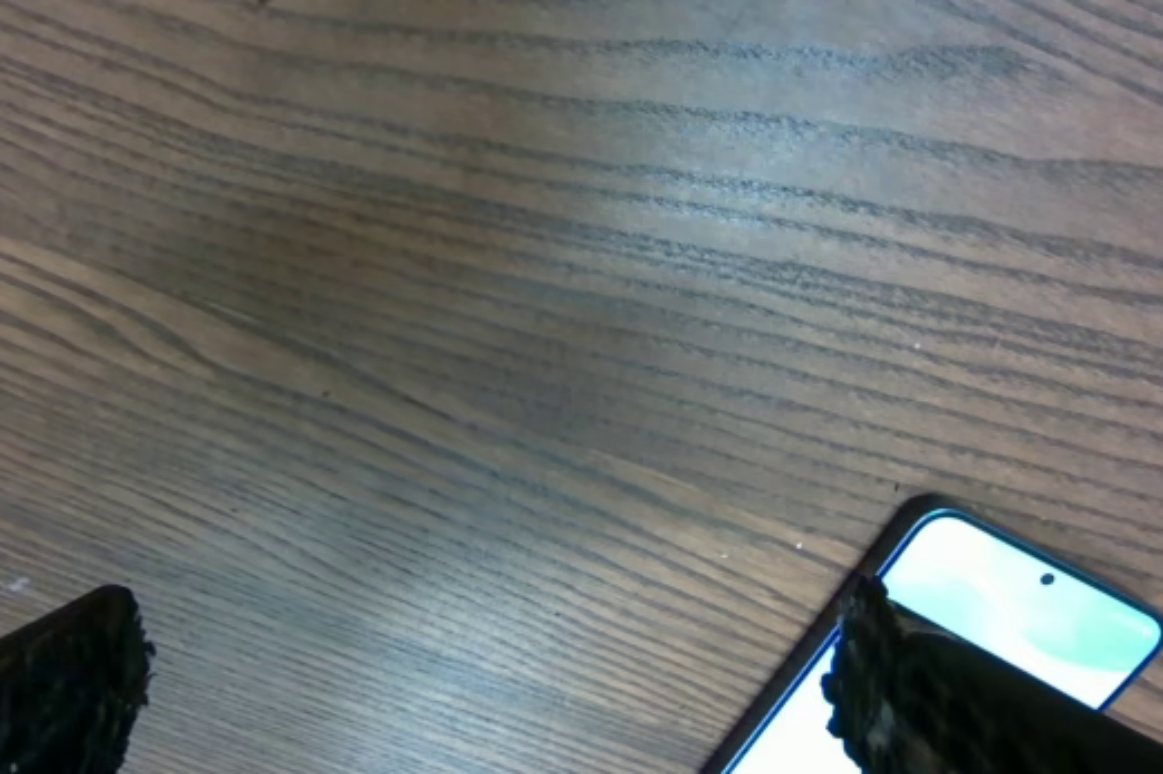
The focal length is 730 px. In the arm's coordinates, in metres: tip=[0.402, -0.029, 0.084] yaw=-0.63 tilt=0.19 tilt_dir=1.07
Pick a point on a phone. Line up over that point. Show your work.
Phone: pixel (963, 574)
Going straight down, the gripper lands at: (509, 415)
Error right in the image ≈ 0.116 m
Error up in the image ≈ -0.037 m
Image right, in the arm's axes = (cos(yaw), sin(yaw)) = (cos(-0.63), sin(-0.63)) = (0.808, -0.589)
Image up, in the arm's axes = (-sin(yaw), cos(yaw)) = (0.589, 0.808)
Move = error right * image right + error up * image up = 0.116 * (0.808, -0.589) + (-0.037) * (0.589, 0.808) = (0.072, -0.098) m
New position = tip + move = (0.402, -0.029) + (0.072, -0.098) = (0.474, -0.127) m
Length of the move = sqrt(0.072^2 + (-0.098)^2) = 0.122 m
Lined up before the move (within 0.02 m)? 0.122 >= 0.02, so no
